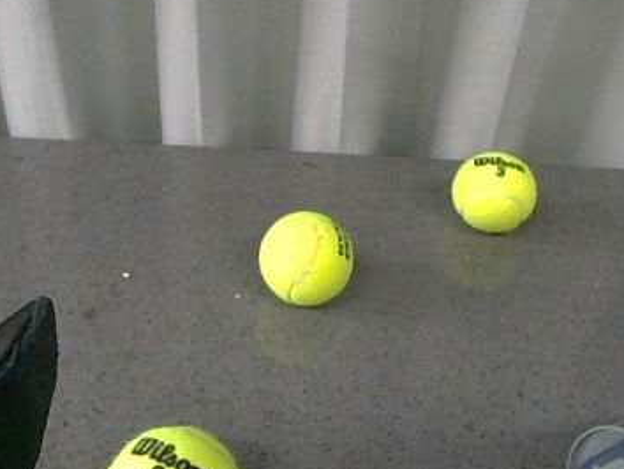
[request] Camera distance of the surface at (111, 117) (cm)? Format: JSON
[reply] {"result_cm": 71.0}
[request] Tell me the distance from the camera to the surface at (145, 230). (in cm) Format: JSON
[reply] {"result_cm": 57.1}
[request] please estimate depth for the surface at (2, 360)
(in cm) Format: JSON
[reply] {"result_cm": 8.2}
